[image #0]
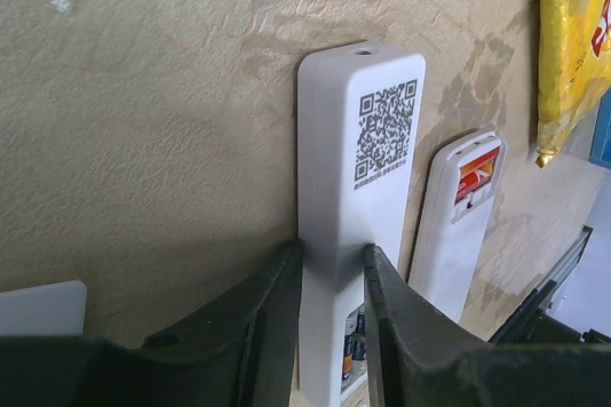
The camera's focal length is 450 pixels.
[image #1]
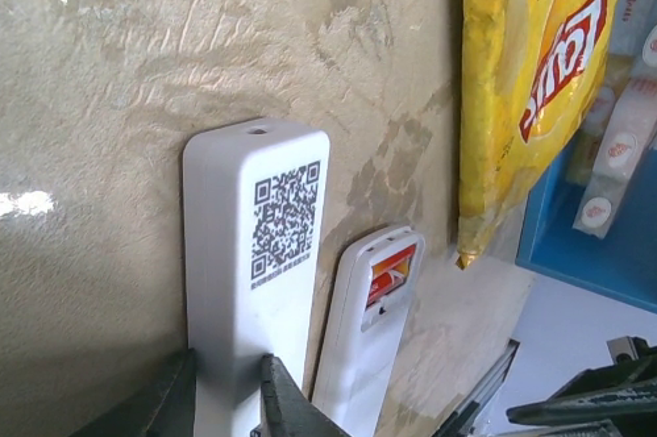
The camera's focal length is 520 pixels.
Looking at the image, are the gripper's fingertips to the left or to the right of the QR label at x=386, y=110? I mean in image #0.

left

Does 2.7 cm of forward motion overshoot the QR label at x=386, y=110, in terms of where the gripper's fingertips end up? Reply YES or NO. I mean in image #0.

YES

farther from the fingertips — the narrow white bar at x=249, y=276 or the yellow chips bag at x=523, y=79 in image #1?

the yellow chips bag

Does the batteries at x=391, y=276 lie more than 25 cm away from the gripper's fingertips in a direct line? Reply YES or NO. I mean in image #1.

NO

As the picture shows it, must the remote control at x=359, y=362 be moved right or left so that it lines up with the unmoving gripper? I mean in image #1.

left

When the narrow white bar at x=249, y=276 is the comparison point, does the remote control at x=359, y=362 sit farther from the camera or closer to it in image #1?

farther

